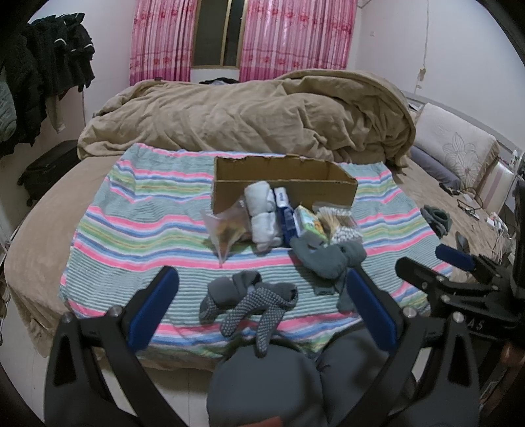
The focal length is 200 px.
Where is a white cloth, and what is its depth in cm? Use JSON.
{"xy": [258, 193], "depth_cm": 26.8}
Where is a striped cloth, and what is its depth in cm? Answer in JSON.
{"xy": [143, 223], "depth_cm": 30.9}
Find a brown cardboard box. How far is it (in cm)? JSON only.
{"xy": [308, 181], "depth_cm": 30.8}
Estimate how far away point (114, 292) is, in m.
0.201
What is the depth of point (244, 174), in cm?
41.0
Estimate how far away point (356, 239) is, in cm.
29.6
